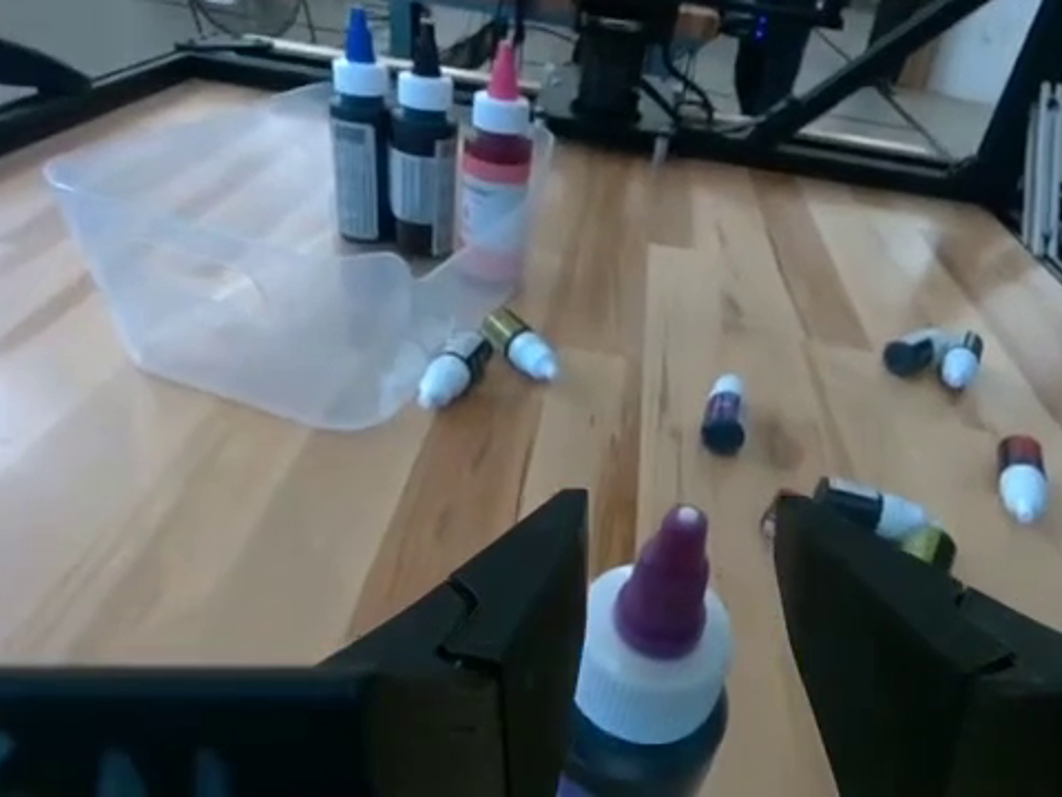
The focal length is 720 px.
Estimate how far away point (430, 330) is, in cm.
32.9
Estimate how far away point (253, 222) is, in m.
0.452
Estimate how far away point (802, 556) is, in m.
0.095
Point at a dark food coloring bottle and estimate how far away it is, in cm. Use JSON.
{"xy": [357, 76], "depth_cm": 38.4}
